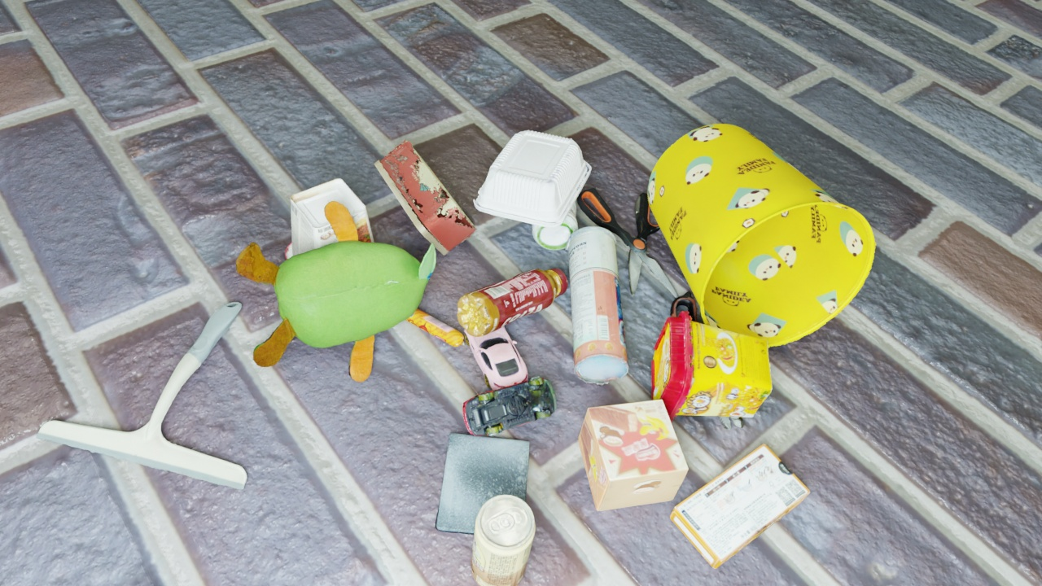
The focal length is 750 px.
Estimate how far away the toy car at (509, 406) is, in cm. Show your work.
Edges: (464, 422), (554, 392)
Real size parallel to the image plane ≈ 11.3 cm
Apparent size = sqrt((554 - 464)^2 + (422 - 392)^2) = 95 px
Depth = focal length * real size / apparent size = 750 * 11.3 / 95 = 89.2 cm
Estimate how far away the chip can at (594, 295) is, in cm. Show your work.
Edges: (587, 226), (602, 383)
Real size parallel to the image plane ≈ 21.2 cm
Apparent size = sqrt((602 - 587)^2 + (383 - 226)^2) = 158 px
Depth = focal length * real size / apparent size = 750 * 21.2 / 158 = 100.6 cm
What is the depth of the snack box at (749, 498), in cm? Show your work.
Edges: (689, 542), (786, 467)
Real size parallel to the image plane ≈ 14.0 cm
Apparent size = sqrt((786 - 689)^2 + (542 - 467)^2) = 123 px
Depth = focal length * real size / apparent size = 750 * 14.0 / 123 = 85.4 cm
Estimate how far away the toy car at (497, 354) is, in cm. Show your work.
Edges: (488, 333), (512, 386)
Real size parallel to the image plane ≈ 7.4 cm
Apparent size = sqrt((512 - 488)^2 + (386 - 333)^2) = 58 px
Depth = focal length * real size / apparent size = 750 * 7.4 / 58 = 95.7 cm
